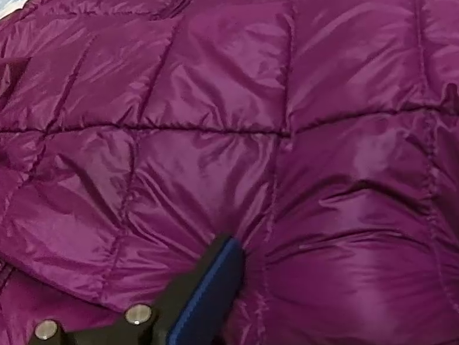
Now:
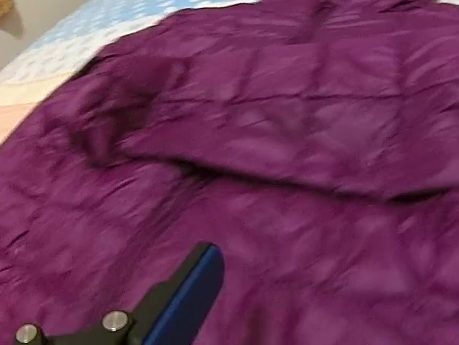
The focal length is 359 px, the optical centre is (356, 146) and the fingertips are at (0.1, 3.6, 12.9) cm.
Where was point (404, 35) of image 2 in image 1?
[308, 0]
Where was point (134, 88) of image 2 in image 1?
out of view
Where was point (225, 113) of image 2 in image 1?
[36, 154]
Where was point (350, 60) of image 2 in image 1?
[209, 50]
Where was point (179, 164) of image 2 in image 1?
out of view
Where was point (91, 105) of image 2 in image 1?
out of view
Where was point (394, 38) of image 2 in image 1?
[290, 6]
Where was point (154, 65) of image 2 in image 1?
out of view
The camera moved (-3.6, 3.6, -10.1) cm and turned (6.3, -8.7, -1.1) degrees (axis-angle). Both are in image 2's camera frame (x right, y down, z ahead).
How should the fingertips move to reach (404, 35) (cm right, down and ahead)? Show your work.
Match in image 1: (308, 0)
Lens distortion: too large to triangulate
Depth by eye ≈ 26.5 cm
Right of the camera ≈ 3.7 cm
Down from the camera ≈ -8.5 cm
Offset = (right, down, depth) − fingertips = (3.7, -8.5, 26.5) − (0.1, 3.6, 12.9) = (3.6, -12.1, 13.6) cm
Would closing now pinch that exact spot? no
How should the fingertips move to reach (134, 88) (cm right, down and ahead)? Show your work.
Match in image 1: out of view, so can't triangulate
Depth by eye ≈ 24.1 cm
Right of the camera ≈ -17.4 cm
Down from the camera ≈ -4.6 cm
Offset = (right, down, depth) − fingertips = (-17.4, -4.6, 24.1) − (0.1, 3.6, 12.9) = (-17.5, -8.2, 11.2) cm
Would closing now pinch that exact spot? no
